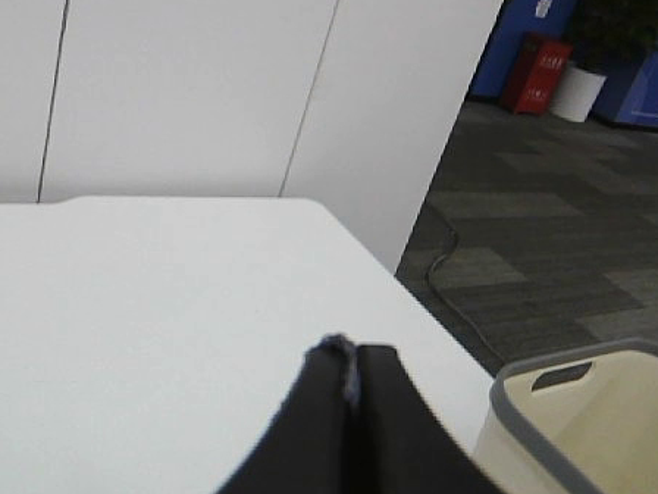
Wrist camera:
Query: Tell me the distance from the viewpoint to the spot at (651, 272). Give it in millimeters. No need to be exact.
Result: Approximately 3304 millimeters.
Query: Distance from camera to the spot at (548, 287): does it exceed 6000 millimeters?
Result: No.
Query: Depth of the spot at (435, 453) from the viewer, in millimeters? No need to be exact.
Result: Approximately 85 millimeters.
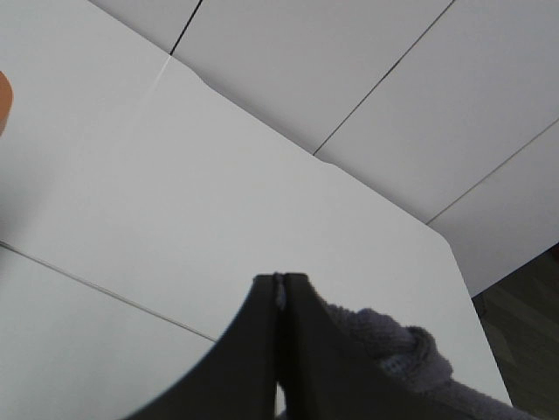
Query: Tell me the distance from the viewpoint to the spot at (224, 376). Give it in millimeters. No need to be exact.
Result: Approximately 71 millimeters.
Query: Distance from camera to the spot at (32, 370): does it exceed 580 millimeters?
Result: No.
Query: Depth of the spot at (196, 115) from the viewer, in millimeters? No need to be exact.
Result: Approximately 836 millimeters.
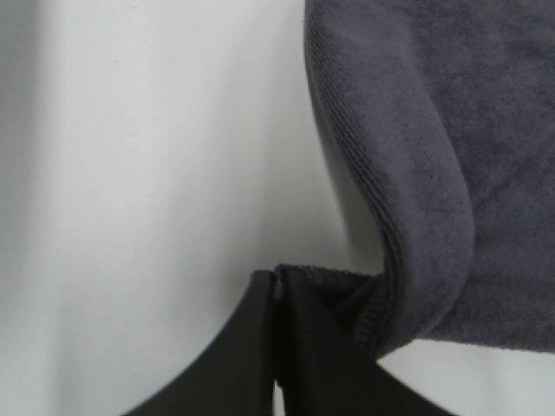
Query: Tell me the distance from the viewpoint to the spot at (185, 330). Give it in millimeters. No need to be exact.
Result: Approximately 169 millimeters.
Query: Distance from camera to the spot at (68, 134): does it exceed 100 millimeters?
Result: Yes.
Query: Depth of the spot at (83, 263) from the viewer, in millimeters? No need to be exact.
Result: Approximately 173 millimeters.
